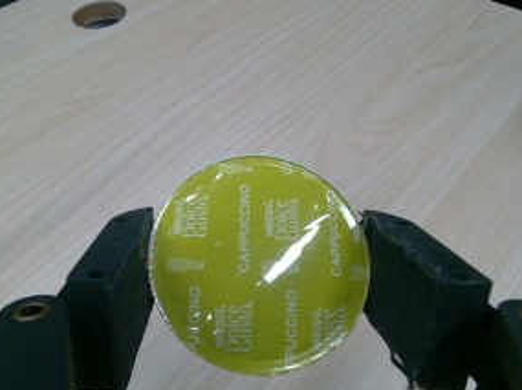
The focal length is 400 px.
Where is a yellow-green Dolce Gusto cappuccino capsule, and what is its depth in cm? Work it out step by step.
Location: (259, 268)
Edges: (151, 265), (369, 265)
Size in the image = 369 - 151 = 218 px
Actual size ~ 4.8 cm
Distance = focal length * actual size / size in the image = 400 * 4.8 / 218 = 8.8 cm
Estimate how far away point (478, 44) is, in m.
0.325
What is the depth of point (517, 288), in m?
0.200
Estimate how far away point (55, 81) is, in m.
0.309
